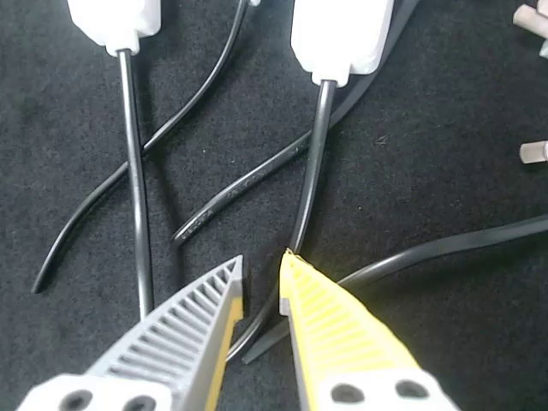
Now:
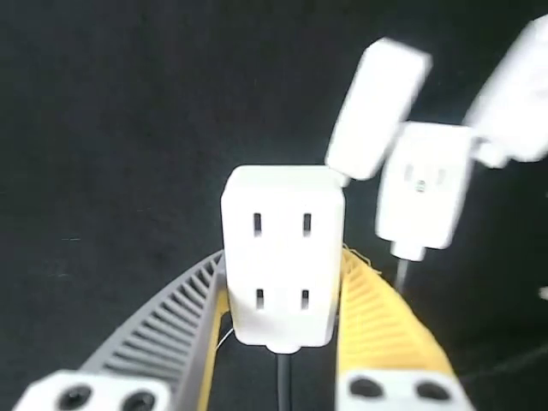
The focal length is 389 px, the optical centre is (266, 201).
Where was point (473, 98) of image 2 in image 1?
out of view
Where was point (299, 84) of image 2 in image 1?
out of view
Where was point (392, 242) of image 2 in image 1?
[317, 90]
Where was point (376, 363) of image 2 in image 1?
on the gripper
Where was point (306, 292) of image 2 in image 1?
out of view
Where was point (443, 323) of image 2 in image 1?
[383, 206]
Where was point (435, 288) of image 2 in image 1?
[371, 155]
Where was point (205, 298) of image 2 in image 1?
on the gripper
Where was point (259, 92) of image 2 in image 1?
out of view
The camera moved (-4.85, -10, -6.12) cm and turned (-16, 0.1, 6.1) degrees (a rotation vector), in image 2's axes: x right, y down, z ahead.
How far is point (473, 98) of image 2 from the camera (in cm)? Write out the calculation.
In image 1: out of view, so can't triangulate
Depth by eye ≈ 17.0 cm
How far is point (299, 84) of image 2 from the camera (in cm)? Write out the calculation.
In image 1: out of view, so can't triangulate
Depth by eye ≈ 17.7 cm
